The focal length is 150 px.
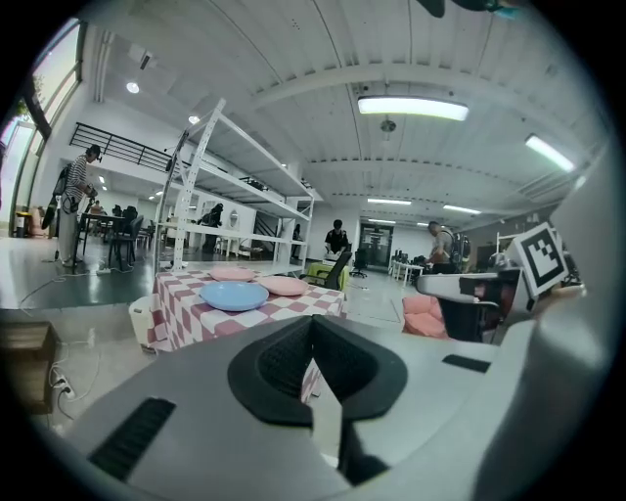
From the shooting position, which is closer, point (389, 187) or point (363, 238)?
point (389, 187)

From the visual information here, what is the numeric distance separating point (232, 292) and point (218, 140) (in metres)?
1.41

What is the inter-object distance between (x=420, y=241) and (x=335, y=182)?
4.23m

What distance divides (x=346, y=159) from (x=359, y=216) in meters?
3.32

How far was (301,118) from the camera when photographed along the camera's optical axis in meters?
1.88

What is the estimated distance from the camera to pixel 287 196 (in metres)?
2.69

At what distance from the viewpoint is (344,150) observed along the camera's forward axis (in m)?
2.54

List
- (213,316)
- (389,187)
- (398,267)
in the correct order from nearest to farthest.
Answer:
(213,316) → (389,187) → (398,267)

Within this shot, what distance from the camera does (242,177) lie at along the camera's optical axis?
3.99 metres

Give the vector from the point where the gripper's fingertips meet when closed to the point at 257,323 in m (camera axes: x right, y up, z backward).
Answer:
(-0.155, -0.165, -0.264)

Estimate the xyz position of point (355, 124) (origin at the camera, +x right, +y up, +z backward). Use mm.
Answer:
(692, 1855, -1831)

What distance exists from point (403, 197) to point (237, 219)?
548.9 centimetres

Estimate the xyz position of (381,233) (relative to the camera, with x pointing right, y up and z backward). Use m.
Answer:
(2.891, 0.509, -5.600)

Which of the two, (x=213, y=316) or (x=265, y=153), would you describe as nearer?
(x=213, y=316)

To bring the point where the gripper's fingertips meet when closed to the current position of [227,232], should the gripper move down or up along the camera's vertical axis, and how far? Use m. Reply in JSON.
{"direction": "up", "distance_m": 0.160}

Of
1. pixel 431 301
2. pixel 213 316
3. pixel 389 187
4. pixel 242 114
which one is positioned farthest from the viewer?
pixel 389 187

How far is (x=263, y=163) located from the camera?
1.53 m

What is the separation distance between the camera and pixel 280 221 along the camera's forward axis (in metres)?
2.78

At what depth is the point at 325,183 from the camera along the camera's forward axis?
4280 mm

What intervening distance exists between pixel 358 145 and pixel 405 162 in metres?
1.05

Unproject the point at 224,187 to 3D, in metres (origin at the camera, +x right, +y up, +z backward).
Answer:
(-0.841, 0.576, -1.277)

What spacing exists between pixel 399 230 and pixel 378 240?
98.4 centimetres

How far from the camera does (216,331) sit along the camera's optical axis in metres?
0.31

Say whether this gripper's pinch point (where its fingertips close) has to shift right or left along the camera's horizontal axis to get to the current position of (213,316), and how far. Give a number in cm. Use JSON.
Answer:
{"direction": "left", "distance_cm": 28.2}

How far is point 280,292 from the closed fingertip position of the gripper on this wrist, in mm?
535

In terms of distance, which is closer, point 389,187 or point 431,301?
point 431,301

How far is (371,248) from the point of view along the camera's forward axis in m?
5.76
